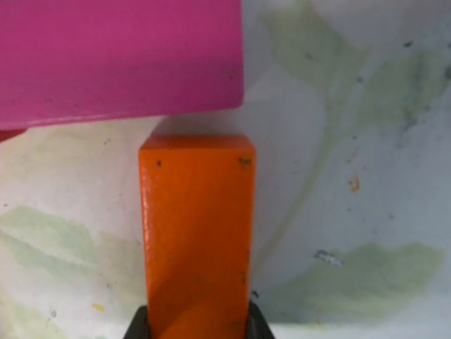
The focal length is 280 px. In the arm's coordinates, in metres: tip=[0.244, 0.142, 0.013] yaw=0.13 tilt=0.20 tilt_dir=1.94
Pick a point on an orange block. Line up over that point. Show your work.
Orange block: pixel (197, 225)
Where the gripper would land: (188, 312)
Gap right in the picture ≈ 0.003 m
Gap up in the picture ≈ 0.039 m
Picture right, in the arm's axes = (cos(yaw), sin(yaw)) = (cos(0.13), sin(0.13)) = (0.992, 0.130)
Picture up, in the arm's axes = (-sin(yaw), cos(yaw)) = (-0.130, 0.992)
Move = gap right * picture right + gap up * picture up = 0.003 * (0.992, 0.130) + 0.039 * (-0.130, 0.992) = (-0.002, 0.039) m
Goal = tip + move = (0.244, 0.142) + (-0.002, 0.039) = (0.242, 0.181) m
Distance to move = sqrt((-0.002)^2 + 0.039^2) = 0.039 m
Lined up before moving (within 0.02 m)? 0.039 >= 0.02, so no
